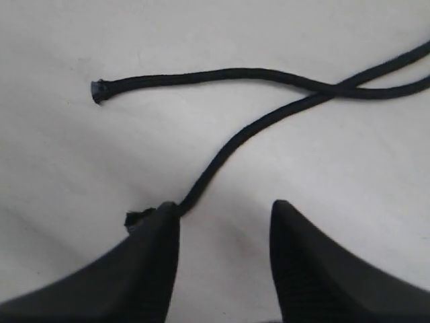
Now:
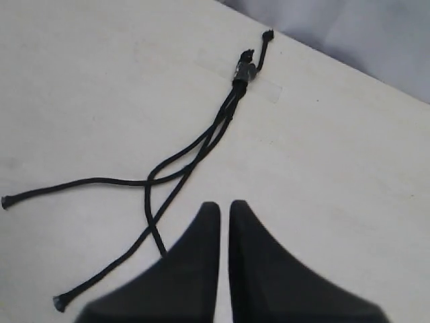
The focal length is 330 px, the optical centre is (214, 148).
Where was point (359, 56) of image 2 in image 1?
out of view
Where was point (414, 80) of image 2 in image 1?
out of view
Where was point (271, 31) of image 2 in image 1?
out of view
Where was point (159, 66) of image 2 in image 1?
out of view
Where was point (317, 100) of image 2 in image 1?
out of view
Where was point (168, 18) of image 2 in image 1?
out of view
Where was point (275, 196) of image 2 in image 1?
out of view
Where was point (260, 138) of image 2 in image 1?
out of view
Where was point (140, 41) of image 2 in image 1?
out of view
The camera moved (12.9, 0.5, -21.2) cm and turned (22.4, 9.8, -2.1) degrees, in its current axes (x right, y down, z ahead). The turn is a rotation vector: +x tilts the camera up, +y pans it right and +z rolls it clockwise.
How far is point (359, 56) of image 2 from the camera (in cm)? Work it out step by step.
In image 1: out of view, so can't triangulate
Depth ≈ 53.4 cm
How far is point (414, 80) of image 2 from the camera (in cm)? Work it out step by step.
In image 1: out of view, so can't triangulate
Depth ≈ 51.5 cm
